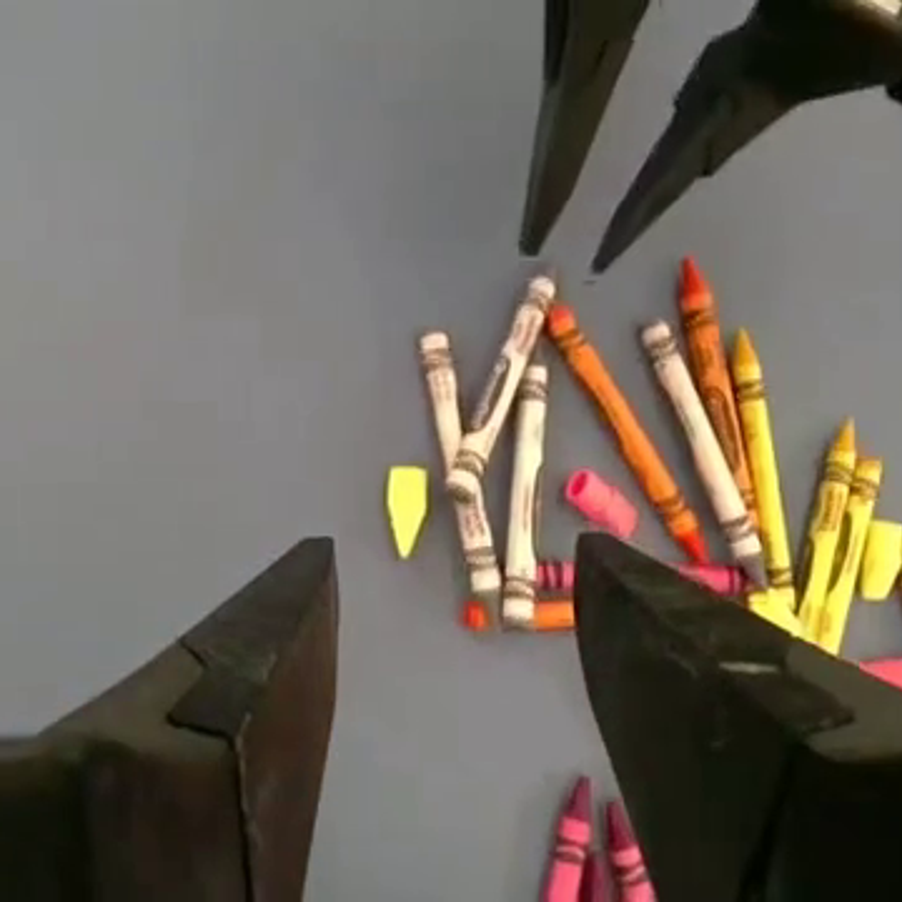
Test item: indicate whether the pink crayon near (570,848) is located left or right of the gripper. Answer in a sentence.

Horizontally, the pink crayon near (570,848) is offset from the gripper to the right.

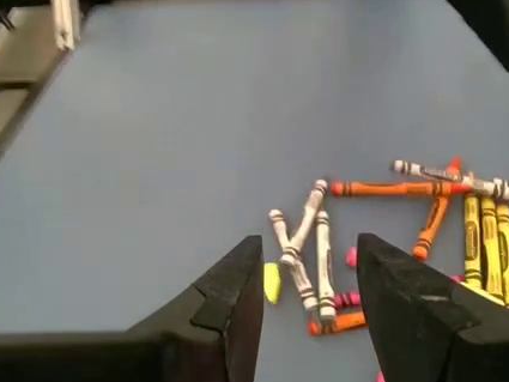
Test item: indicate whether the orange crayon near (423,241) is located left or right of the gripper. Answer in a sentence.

Horizontally, the orange crayon near (423,241) is offset from the gripper to the right.

